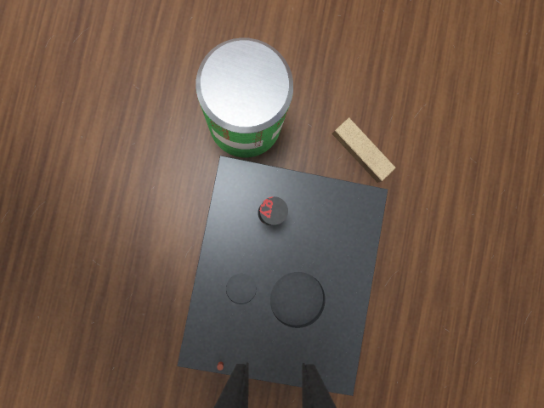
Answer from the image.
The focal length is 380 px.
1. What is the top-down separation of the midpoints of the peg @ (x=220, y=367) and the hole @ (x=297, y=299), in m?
0.089
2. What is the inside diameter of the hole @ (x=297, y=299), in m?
0.050
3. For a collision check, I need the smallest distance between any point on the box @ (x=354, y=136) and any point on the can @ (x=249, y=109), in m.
0.054
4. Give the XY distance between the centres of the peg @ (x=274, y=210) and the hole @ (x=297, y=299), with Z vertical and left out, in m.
0.083
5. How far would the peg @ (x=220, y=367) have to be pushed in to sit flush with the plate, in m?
0.006
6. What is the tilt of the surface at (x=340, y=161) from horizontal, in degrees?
0
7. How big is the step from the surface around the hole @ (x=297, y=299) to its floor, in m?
0.010
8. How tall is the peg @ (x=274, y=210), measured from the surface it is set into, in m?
0.048
